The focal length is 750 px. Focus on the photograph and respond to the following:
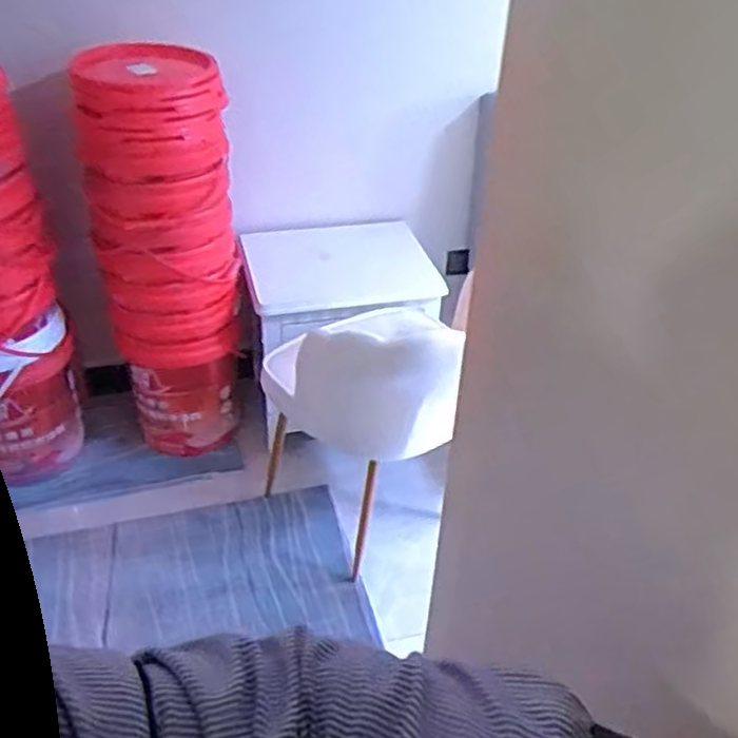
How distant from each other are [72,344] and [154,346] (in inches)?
7.96

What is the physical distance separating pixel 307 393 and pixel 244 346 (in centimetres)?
69.0

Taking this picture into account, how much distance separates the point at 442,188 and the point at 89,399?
1.107 meters

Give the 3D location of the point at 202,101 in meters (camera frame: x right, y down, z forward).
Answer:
(-0.338, -0.544, 1.536)

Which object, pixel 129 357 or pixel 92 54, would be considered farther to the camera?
pixel 129 357

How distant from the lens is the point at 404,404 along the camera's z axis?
1.362 metres

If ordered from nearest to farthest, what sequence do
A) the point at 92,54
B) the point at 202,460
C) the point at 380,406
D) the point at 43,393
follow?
the point at 380,406 < the point at 92,54 < the point at 43,393 < the point at 202,460

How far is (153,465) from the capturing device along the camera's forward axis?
1.931 meters

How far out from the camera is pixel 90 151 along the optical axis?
1.506 m

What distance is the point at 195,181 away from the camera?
1.563 m

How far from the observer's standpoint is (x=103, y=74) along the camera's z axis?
144.8 cm

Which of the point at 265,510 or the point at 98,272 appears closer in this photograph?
the point at 98,272

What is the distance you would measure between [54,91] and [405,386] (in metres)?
0.872

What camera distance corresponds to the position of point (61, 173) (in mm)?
1514

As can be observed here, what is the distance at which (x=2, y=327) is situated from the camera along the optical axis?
62.14 inches

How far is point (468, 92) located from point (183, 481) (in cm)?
121.2

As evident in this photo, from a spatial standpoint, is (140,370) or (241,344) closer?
(140,370)

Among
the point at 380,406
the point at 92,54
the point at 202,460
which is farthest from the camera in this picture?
the point at 202,460

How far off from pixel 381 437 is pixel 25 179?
2.848 feet

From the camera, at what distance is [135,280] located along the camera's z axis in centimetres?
166.2

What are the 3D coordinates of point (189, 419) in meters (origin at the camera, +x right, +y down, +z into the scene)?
(-0.455, 0.127, 1.913)

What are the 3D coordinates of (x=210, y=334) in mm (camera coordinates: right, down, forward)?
(-371, -80, 1767)

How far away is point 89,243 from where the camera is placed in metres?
1.585
